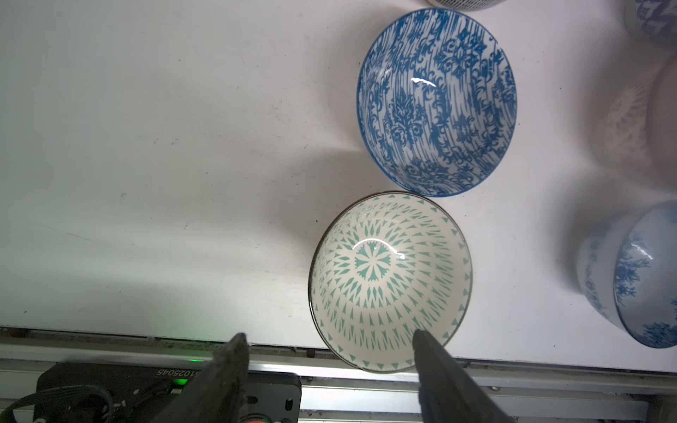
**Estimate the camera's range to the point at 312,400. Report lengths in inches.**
The camera is 8.6 in from the point at 312,400.

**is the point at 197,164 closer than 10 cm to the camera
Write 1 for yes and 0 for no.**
0

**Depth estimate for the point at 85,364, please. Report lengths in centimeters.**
It's 18.7 cm away.

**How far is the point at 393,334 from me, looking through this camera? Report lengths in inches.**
That's 7.4 in.

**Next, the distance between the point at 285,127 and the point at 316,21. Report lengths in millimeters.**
approx 88 mm

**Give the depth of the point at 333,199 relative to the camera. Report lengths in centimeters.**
It's roughly 21.1 cm from the lens.

